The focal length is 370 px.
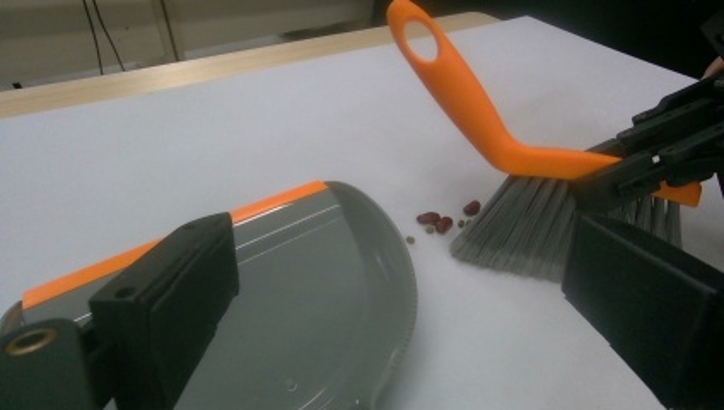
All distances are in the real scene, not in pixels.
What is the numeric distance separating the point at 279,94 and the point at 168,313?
32.4 centimetres

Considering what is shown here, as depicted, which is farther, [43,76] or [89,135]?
[43,76]

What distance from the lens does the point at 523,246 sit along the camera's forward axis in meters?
0.236

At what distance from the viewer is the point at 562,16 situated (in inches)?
32.85

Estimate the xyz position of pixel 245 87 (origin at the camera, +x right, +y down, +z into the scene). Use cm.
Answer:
(-11.4, -11.4, 36.0)

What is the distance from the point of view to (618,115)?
1.294ft

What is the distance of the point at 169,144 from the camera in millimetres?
287

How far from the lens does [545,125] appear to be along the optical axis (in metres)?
0.363

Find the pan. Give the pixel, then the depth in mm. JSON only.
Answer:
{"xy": [308, 289], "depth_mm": 205}

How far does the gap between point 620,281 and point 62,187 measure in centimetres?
30.4

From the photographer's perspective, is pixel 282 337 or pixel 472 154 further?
pixel 472 154

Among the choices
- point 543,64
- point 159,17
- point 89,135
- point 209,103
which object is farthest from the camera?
point 159,17

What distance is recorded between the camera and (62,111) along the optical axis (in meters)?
0.302

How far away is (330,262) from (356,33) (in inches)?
17.25

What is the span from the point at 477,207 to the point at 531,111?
17.8cm

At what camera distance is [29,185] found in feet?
0.793

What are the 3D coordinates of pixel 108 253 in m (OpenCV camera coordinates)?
(-0.145, 0.028, 0.210)

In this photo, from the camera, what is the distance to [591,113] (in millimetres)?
393
